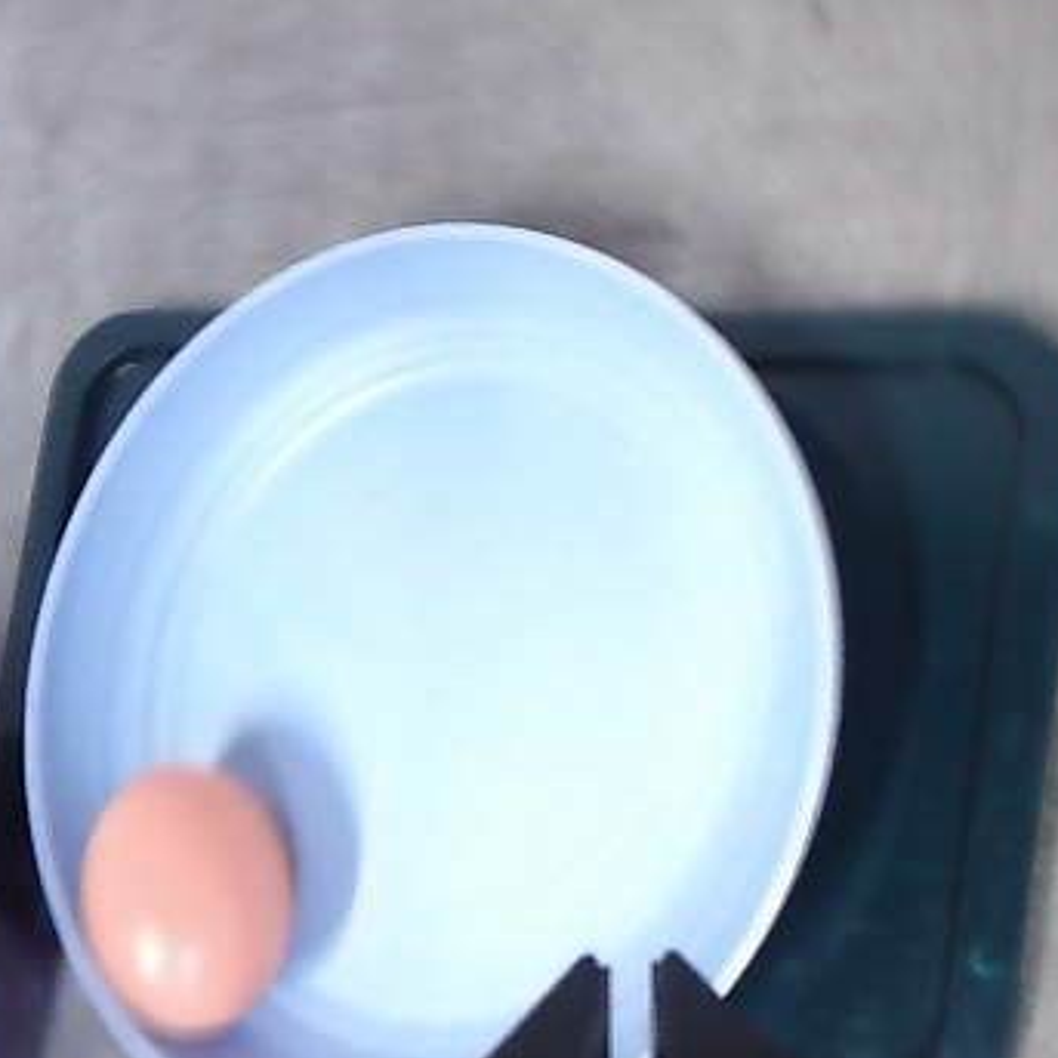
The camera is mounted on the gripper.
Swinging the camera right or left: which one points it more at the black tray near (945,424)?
right
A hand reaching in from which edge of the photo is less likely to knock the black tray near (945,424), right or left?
left
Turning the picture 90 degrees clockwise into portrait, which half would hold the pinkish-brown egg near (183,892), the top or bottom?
top
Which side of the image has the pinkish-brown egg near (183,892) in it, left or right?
left
